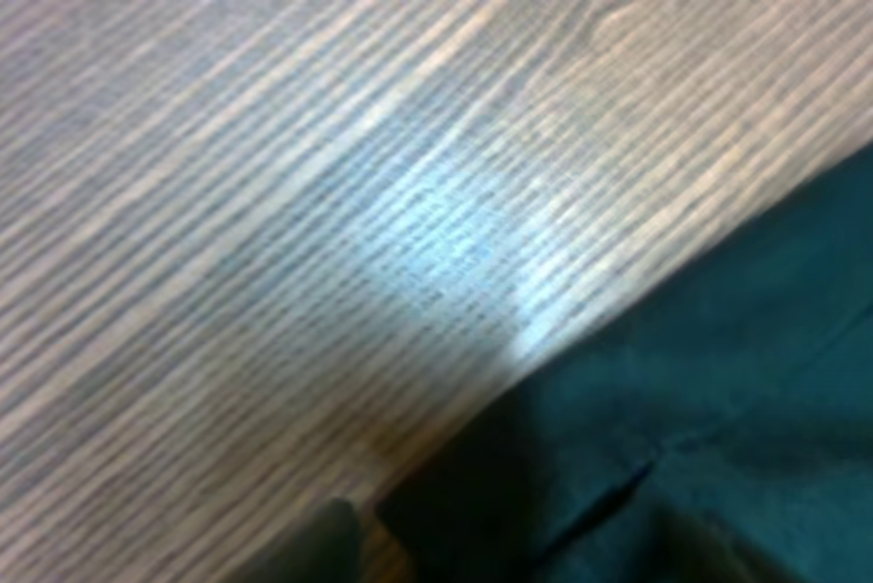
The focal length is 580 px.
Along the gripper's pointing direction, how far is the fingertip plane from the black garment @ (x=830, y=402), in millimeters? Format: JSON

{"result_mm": 46}

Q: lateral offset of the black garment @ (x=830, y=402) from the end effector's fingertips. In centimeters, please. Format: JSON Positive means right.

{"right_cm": 7.5}

